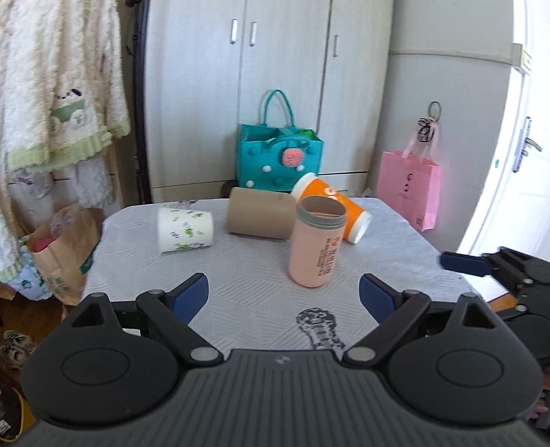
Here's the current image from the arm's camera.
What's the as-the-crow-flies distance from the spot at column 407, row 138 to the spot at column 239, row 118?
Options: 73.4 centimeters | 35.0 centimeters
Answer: 73.4 centimeters
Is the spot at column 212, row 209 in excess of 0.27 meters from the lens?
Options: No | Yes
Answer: Yes
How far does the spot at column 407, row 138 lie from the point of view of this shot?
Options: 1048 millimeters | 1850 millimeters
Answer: 1048 millimeters
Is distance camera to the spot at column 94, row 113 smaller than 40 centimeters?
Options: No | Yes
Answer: No
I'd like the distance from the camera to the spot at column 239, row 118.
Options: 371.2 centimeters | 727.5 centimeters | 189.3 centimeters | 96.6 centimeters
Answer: 96.6 centimeters
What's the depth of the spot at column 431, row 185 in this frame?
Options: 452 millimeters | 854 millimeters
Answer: 854 millimeters
